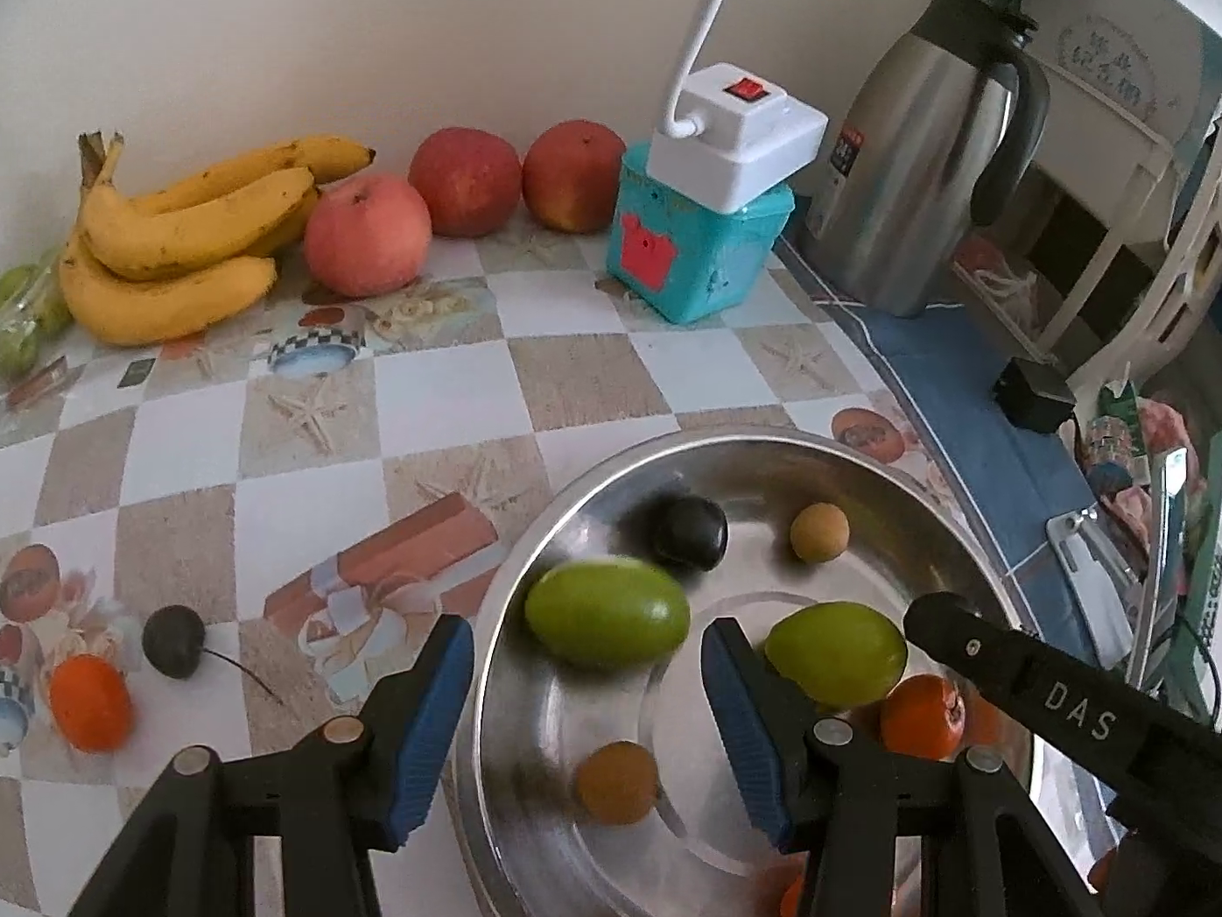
Query: In the image, is the green mango-shaped fruit at (604, 612) down or up with respect to the bowl at (662, 909)? Answer in JSON.
Result: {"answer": "up"}
Query: Moving the orange fruit at (924, 715) toward the bowl at (662, 909): is that a move to the left or to the right in this view? Answer in JSON.
Result: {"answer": "left"}
Query: Would you say the orange fruit at (924, 715) is closer to the viewer than the teal box at (691, 261), or farther from the viewer? Answer in JSON.
Result: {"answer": "closer"}
